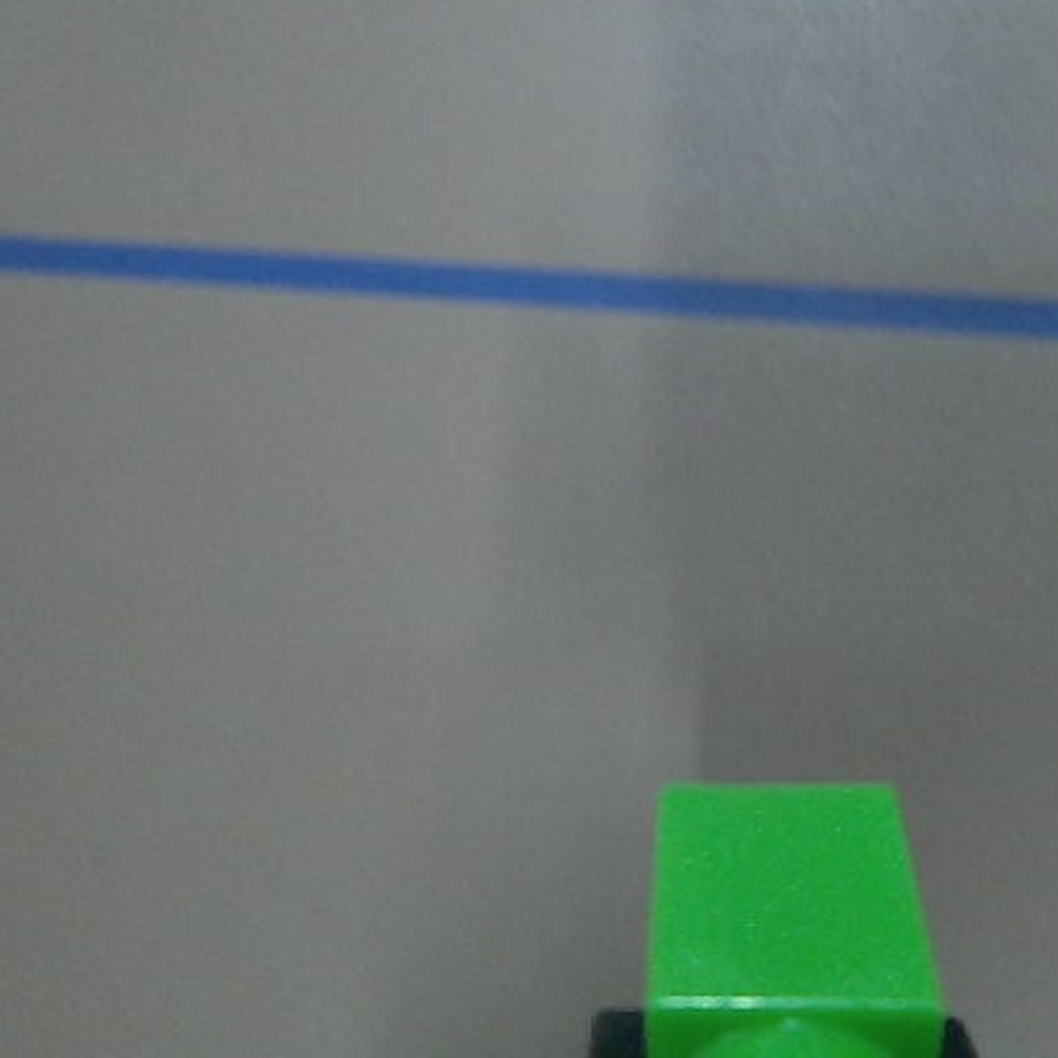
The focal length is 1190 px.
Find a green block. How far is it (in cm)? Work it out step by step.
Position in the image: (790, 948)
Edges: (651, 921), (922, 921)
Apparent size = 922 - 651 = 271 px
Real size ~ 3.5 cm
Distance = focal length * real size / apparent size = 1190 * 3.5 / 271 = 15.4 cm
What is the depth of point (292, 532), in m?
0.303
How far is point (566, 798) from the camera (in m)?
0.286
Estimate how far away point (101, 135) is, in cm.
32.7
